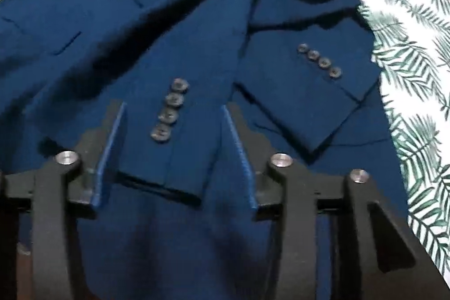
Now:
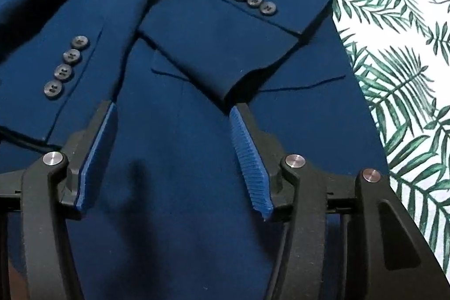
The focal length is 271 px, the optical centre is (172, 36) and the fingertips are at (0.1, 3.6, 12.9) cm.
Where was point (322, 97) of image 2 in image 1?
[370, 154]
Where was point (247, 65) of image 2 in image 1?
[326, 125]
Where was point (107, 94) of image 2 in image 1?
[215, 143]
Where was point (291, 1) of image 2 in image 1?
[353, 68]
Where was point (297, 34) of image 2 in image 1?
[358, 101]
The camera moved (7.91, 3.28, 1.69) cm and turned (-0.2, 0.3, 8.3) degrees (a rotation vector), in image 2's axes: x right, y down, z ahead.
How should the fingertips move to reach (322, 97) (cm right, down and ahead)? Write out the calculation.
Same point in image 1: (370, 154)
Lens distortion: too large to triangulate
Estimated depth ≈ 14.1 cm
Right of the camera ≈ 8.9 cm
Down from the camera ≈ 3.6 cm
From the fingertips = (right, down, depth) - fingertips = (8.9, 3.6, 14.1) - (0.1, 3.6, 12.9) = (8.8, 0.0, 1.2) cm
Would closing now pinch that exact spot? no
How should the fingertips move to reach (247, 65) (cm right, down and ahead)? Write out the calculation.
Same point in image 1: (326, 125)
Lens distortion: too large to triangulate
Estimated depth ≈ 15.7 cm
Right of the camera ≈ 4.5 cm
Down from the camera ≈ 1.7 cm
From the fingertips = (right, down, depth) - fingertips = (4.5, 1.7, 15.7) - (0.1, 3.6, 12.9) = (4.4, -1.9, 2.8) cm
Would closing now pinch that exact spot? no
